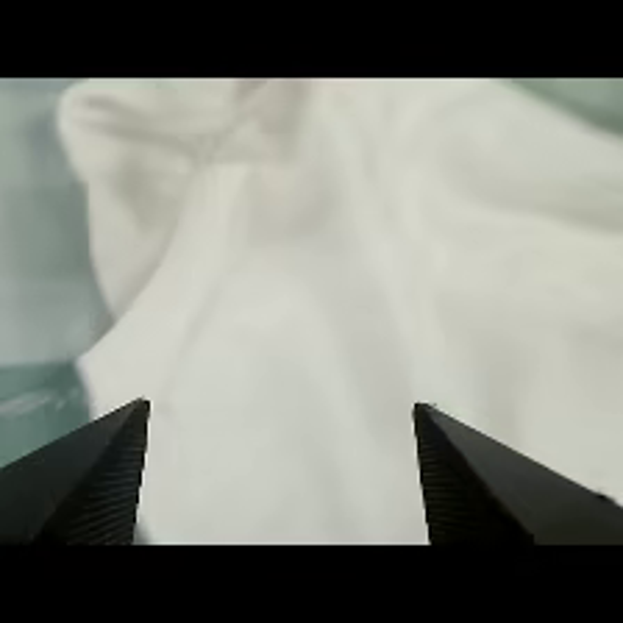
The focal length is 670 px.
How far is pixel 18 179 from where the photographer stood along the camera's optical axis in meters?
0.256

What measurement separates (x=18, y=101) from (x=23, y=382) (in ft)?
0.362

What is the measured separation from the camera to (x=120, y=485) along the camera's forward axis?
109mm

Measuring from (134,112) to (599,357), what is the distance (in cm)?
30.1

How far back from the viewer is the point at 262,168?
11.49 inches

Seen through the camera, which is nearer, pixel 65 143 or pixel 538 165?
pixel 65 143

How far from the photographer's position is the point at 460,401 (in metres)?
0.367

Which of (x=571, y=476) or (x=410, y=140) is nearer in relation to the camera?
(x=410, y=140)

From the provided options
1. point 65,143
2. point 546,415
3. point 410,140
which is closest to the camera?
point 65,143

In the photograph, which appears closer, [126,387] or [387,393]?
[126,387]

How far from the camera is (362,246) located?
32.0 cm

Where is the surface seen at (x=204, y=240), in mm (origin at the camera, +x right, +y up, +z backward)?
(-37, 35, -289)

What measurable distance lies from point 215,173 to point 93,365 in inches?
3.81

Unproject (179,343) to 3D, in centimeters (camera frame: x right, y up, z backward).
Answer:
(-4.9, -0.9, -29.6)

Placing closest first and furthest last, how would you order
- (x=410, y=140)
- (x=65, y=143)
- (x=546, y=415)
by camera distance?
(x=65, y=143)
(x=410, y=140)
(x=546, y=415)

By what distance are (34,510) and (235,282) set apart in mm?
222

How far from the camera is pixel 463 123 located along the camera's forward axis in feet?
1.071

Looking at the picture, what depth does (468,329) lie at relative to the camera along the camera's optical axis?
35.7 cm

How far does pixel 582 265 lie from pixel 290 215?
0.603 feet

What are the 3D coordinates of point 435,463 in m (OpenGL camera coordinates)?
(0.025, -0.024, -0.113)

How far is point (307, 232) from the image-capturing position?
307 mm

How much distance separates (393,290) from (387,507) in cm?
12.3

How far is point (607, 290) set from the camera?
39.2 cm
